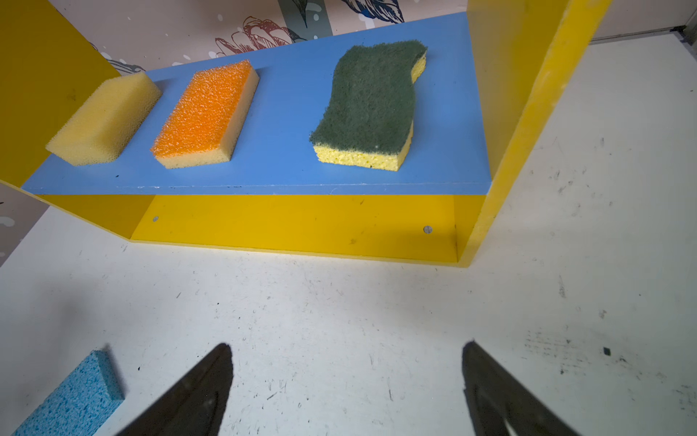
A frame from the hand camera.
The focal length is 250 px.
the bottom level at 293,223 fingertip range = 25.6 centimetres.
